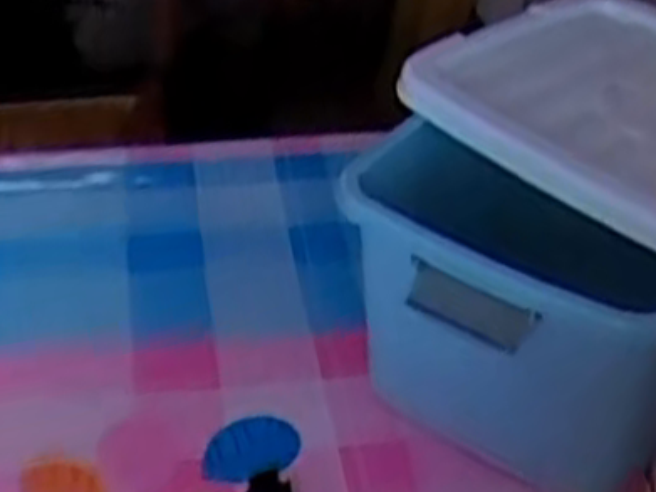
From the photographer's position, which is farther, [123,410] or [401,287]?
[123,410]

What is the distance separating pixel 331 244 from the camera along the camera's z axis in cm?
111.6

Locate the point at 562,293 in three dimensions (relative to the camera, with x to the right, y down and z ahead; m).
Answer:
(0.156, 0.031, 0.790)

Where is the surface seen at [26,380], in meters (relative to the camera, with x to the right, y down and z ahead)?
(-0.254, 0.113, 1.009)

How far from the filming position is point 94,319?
106.7 cm

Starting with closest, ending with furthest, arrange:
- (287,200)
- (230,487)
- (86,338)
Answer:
(230,487) → (86,338) → (287,200)

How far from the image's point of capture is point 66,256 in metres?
1.139

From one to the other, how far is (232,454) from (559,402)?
0.288m

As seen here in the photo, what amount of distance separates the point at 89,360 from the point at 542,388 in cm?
41.5

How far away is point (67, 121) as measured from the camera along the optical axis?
2135 mm

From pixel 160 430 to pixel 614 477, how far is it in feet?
1.206

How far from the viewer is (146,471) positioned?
0.945m

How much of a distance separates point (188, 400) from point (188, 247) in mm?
173

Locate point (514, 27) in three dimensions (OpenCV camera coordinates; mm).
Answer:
(157, -184, 1003)

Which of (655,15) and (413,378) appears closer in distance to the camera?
(413,378)

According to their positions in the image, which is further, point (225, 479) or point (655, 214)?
point (225, 479)

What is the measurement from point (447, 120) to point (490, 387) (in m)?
0.217

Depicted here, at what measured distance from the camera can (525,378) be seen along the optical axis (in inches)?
32.48

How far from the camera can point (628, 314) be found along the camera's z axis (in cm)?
78.2

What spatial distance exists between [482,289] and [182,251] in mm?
386

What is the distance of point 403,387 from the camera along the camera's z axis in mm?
884

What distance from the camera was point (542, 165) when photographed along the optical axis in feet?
2.958

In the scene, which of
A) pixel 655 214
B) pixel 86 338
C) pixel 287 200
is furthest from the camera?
pixel 287 200
